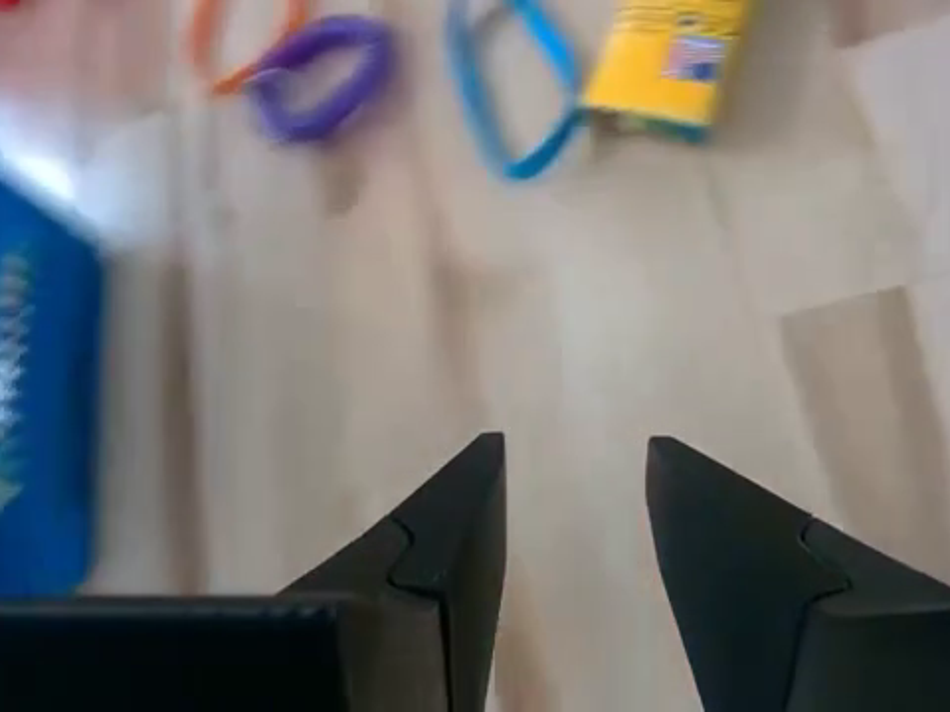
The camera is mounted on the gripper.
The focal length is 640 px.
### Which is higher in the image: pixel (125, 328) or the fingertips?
pixel (125, 328)

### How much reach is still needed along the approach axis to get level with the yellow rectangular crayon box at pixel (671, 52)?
roughly 3.9 inches

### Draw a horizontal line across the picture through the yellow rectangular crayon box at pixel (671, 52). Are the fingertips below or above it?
below

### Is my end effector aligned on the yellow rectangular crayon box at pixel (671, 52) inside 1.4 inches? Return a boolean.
false

